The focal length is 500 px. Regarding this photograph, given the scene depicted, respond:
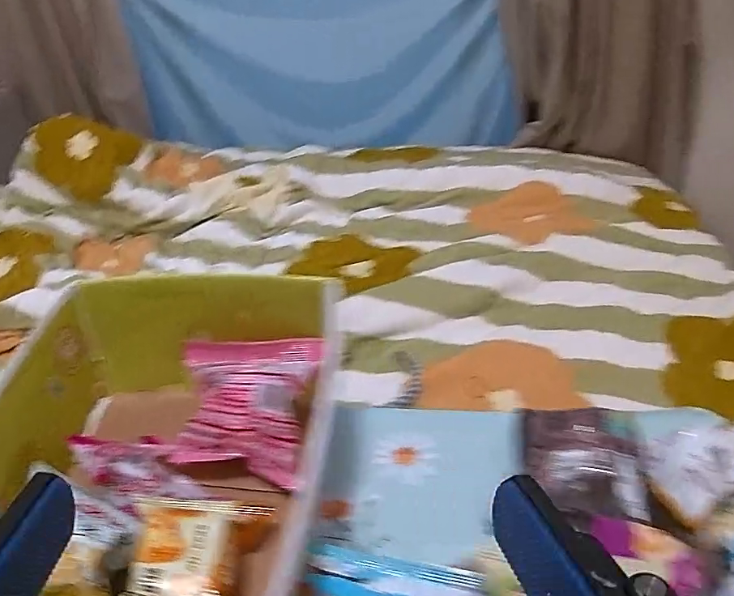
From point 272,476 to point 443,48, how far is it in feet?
4.66

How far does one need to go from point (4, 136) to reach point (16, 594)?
1654mm

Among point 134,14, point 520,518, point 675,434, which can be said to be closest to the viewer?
point 520,518

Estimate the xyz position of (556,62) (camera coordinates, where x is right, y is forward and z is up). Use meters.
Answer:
(0.543, 1.195, 0.646)

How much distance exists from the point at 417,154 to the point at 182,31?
86.7 cm

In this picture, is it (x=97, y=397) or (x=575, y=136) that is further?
(x=575, y=136)

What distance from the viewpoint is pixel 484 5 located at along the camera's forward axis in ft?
4.26

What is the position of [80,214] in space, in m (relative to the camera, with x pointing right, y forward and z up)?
(-0.687, 1.057, 0.219)

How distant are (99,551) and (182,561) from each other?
60mm

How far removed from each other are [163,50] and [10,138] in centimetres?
57.8

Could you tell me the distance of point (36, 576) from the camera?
0.226 ft

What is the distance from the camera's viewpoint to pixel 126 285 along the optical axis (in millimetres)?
413

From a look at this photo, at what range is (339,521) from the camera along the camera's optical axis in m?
0.36

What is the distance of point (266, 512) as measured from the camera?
13.93 inches

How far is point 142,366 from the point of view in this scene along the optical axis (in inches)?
17.77

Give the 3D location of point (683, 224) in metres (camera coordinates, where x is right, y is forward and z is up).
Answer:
(0.743, 0.978, 0.181)

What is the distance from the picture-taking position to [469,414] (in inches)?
17.07

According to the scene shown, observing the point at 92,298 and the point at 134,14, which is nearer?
the point at 92,298

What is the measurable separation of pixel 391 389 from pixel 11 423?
19.21 inches

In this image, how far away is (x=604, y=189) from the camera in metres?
1.09

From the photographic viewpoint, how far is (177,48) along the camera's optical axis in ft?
4.60

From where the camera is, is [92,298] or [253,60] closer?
[92,298]

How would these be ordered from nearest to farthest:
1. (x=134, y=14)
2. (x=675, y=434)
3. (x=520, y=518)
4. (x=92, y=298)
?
(x=520, y=518) → (x=675, y=434) → (x=92, y=298) → (x=134, y=14)
